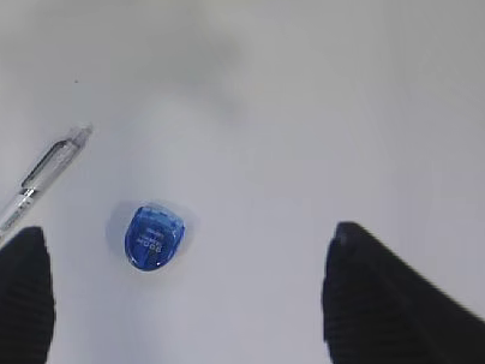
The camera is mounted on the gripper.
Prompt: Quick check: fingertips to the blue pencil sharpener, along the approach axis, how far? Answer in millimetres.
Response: Depth-wise, along the approach, the blue pencil sharpener lies in front of the fingers by 235 mm.

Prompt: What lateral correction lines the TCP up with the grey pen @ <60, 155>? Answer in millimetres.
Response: The lateral move that lines the hand up with the grey pen @ <60, 155> is 83 mm left.

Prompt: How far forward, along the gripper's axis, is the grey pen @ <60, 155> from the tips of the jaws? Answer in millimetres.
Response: In the pointing direction, the distance still to close between the jaws and the grey pen @ <60, 155> is 277 mm.

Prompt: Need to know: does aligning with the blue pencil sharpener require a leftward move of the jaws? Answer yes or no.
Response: yes

